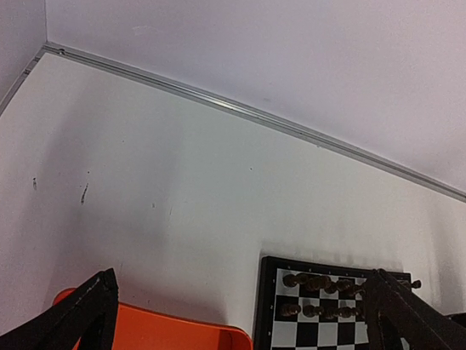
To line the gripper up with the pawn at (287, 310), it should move 53 mm to the right and 205 mm down.
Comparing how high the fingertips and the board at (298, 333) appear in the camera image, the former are higher.
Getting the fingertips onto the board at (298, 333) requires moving 68 mm to the right, 237 mm down and 103 mm forward.
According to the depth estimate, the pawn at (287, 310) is 287 mm from the camera.
